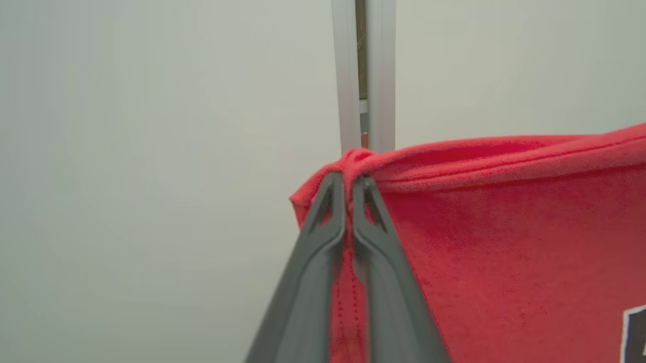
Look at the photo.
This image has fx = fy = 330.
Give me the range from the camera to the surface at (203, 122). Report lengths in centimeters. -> 39
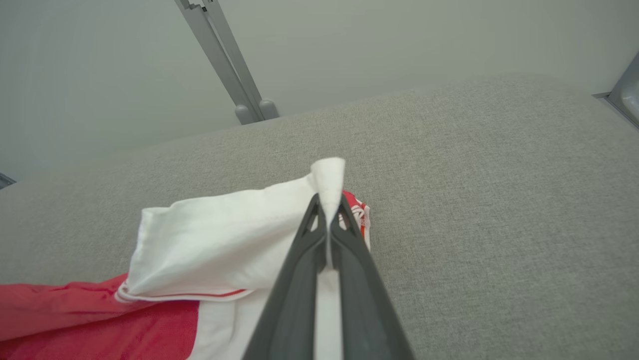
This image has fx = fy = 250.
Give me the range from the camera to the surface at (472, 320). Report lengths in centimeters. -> 16
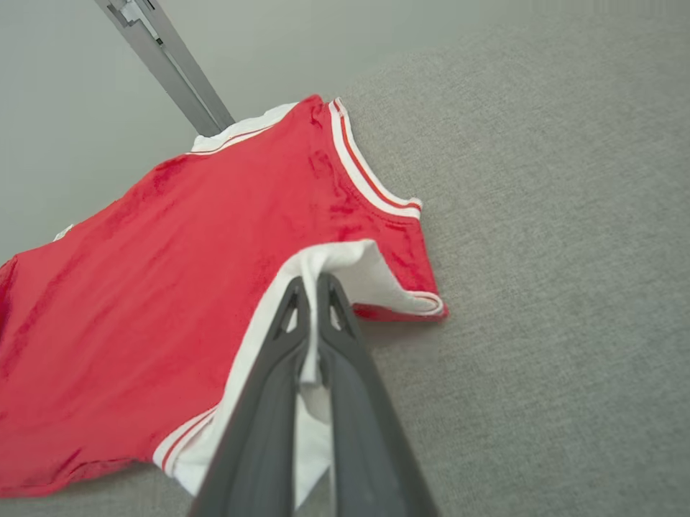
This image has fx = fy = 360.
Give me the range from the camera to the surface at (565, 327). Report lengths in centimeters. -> 17
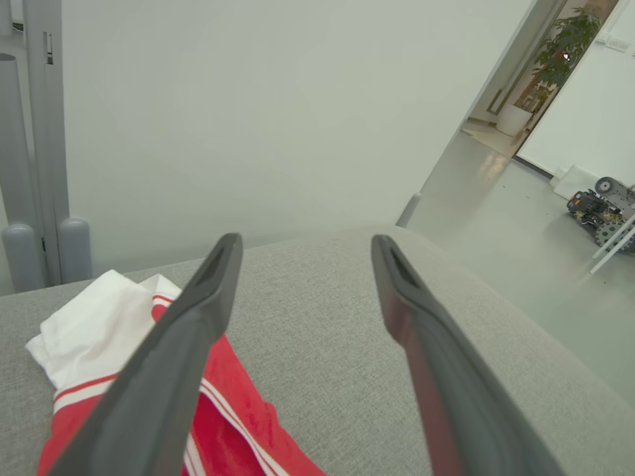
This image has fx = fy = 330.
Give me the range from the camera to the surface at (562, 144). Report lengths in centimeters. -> 325
